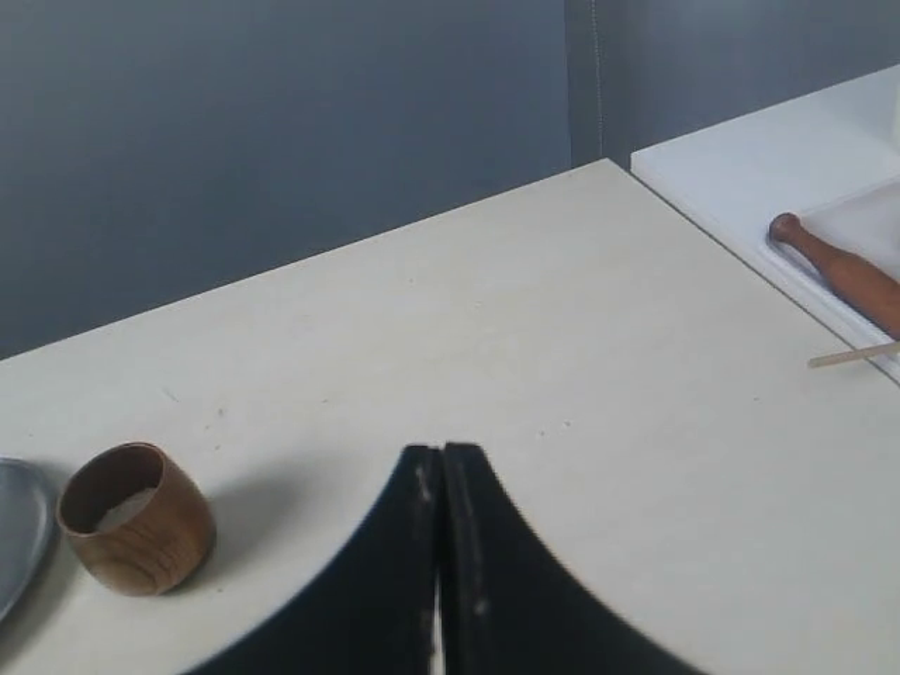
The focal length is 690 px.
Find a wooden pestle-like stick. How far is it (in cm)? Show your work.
Location: (854, 280)
Edge pixels: (829, 288), (855, 254)
Size in pixels = sqrt((855 - 829)^2 + (288 - 254)^2) = 43 px
Actual size: about 3.0 cm
Distance from the camera = focal length * actual size / size in pixels = 690 * 3.0 / 43 = 48.1 cm
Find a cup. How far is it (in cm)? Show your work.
Location: (110, 495)
Edge pixels: (88, 461), (183, 580)
Size in pixels = sqrt((183 - 88)^2 + (580 - 461)^2) = 152 px
Actual size: about 9.3 cm
Distance from the camera = focal length * actual size / size in pixels = 690 * 9.3 / 152 = 42.2 cm
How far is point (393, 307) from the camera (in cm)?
61.3
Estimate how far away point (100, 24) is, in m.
0.744
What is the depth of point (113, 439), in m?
0.551
